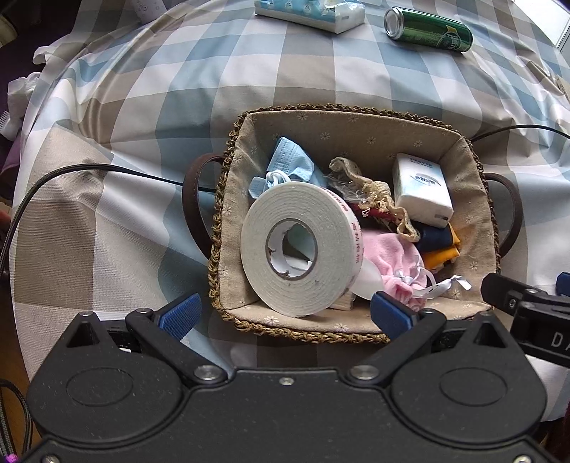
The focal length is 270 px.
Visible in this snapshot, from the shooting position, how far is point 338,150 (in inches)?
9.94

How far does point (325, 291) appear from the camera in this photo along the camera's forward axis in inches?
6.50

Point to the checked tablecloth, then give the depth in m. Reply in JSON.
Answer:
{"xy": [107, 221], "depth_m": 0.139}

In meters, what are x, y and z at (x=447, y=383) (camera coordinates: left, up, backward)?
(-0.039, -0.037, -0.049)

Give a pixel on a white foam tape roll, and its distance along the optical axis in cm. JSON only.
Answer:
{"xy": [295, 249], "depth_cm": 22.5}

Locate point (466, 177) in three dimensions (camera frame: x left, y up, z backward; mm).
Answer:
(-173, 54, -213)

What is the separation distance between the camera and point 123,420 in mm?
37

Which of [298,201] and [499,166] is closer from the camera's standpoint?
[298,201]

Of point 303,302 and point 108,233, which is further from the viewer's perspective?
point 303,302

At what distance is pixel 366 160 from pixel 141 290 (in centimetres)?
23.4

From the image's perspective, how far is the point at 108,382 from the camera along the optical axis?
0.156 feet

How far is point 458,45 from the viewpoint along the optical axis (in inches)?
10.62

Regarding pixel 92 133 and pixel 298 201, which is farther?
pixel 92 133

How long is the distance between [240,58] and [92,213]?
9.80 inches

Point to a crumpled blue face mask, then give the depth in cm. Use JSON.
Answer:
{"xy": [290, 163], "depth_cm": 21.0}

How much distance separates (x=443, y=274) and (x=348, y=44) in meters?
0.296

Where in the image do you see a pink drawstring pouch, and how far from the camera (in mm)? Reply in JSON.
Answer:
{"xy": [394, 264], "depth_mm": 200}

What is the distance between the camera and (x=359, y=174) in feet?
0.828

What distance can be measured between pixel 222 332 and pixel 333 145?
0.648ft

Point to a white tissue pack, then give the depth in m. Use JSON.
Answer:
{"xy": [422, 188], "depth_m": 0.208}

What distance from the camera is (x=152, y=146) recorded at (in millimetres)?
252

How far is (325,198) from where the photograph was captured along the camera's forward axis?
16.3cm
